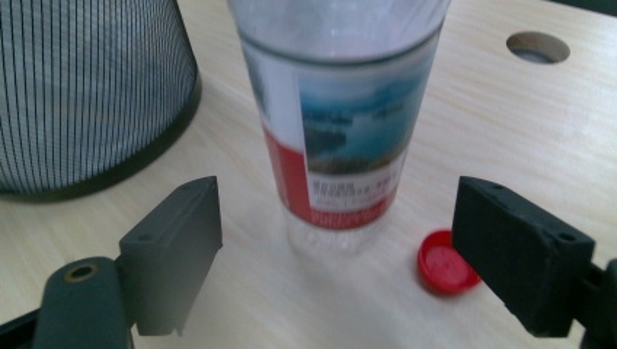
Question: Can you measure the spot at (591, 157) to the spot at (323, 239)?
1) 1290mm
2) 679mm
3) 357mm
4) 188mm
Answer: 4

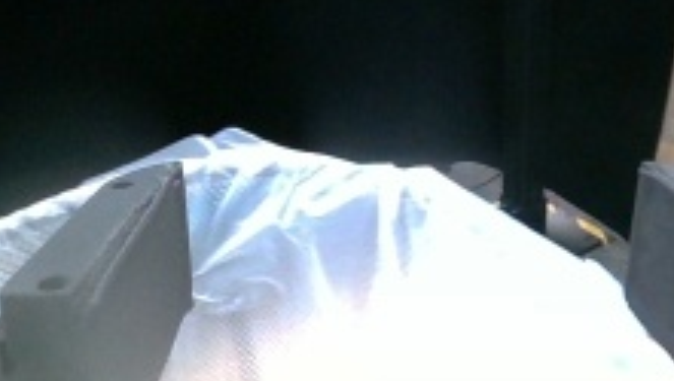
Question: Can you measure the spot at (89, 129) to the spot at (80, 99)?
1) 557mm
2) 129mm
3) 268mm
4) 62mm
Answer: 4

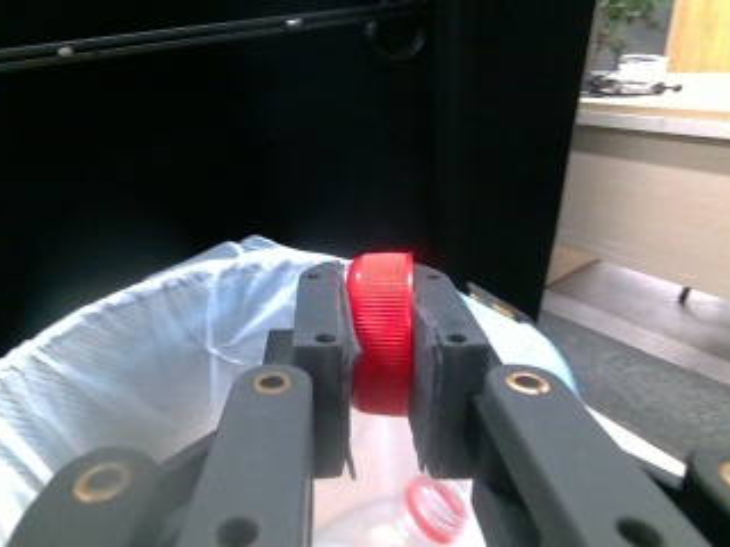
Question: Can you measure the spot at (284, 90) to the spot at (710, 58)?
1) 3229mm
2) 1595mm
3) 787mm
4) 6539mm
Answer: 1

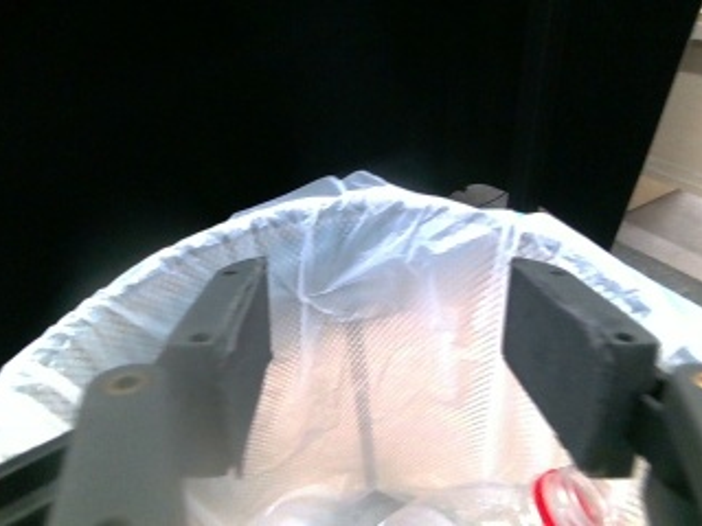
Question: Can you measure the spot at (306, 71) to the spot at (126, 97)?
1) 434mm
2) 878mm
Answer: 1

